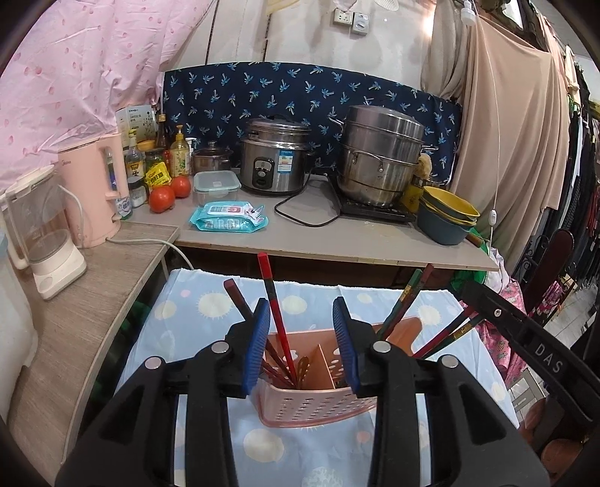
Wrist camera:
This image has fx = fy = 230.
Which sits closer to the camera, the point at (190, 118) or the rice cooker, in this frame? Not visible? Then just say "missing".
Answer: The rice cooker.
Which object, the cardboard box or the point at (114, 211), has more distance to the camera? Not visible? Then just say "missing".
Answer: missing
Find a steamer pot and give the pixel. Not visible? Then just say "missing".
Answer: (379, 157)
Do you have the table in sight?
Answer: Yep.
What distance separates the point at (238, 330) from the camera (centimetres)? Roughly is fine. Don't use digits.
Answer: Nine centimetres.
How far back from the lens is the blue spotted tablecloth at (188, 318) (centimetres)? Roughly is fine. Don't use digits. Not visible? Then just say "missing".
Answer: Thirty-four centimetres.
